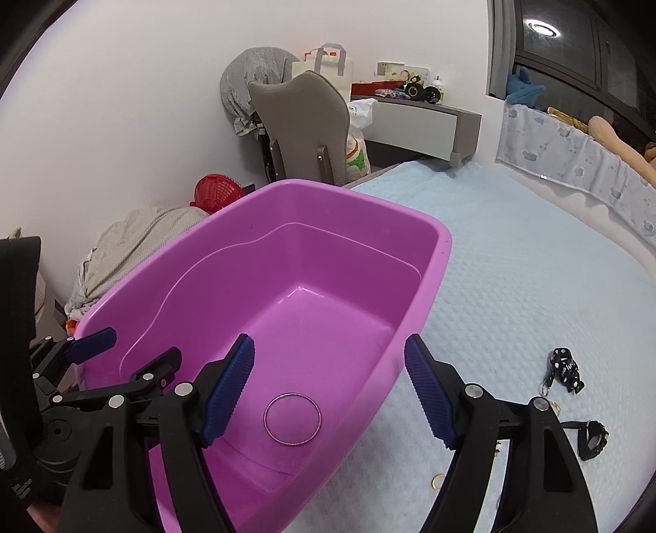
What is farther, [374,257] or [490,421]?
[374,257]

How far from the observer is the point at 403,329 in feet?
0.52

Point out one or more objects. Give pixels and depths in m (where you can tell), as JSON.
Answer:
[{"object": "blue quilted bed cover", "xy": [533, 287], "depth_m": 0.427}, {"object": "purple plastic tub", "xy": [445, 242], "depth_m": 0.233}, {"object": "small gold ring", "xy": [439, 482]}, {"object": "thin metal bangle", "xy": [292, 419]}]

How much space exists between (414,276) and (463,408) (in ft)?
0.81

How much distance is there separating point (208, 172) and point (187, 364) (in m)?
1.14

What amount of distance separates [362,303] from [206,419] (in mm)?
340

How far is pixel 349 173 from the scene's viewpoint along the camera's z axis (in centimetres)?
86.5

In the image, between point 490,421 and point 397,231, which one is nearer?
point 490,421

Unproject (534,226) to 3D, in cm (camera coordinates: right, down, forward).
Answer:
(66.9, -17.8, 61.0)

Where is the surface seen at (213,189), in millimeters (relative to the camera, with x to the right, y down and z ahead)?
(-506, -397, 966)

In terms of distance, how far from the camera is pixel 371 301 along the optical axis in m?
0.38

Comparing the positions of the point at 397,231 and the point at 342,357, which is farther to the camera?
the point at 342,357

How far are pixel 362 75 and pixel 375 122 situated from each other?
0.60 meters

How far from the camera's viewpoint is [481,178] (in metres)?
0.85

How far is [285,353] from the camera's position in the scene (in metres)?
0.35

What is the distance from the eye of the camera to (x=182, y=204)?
1075 mm

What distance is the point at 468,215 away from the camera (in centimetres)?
62.9

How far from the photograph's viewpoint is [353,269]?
1.191ft
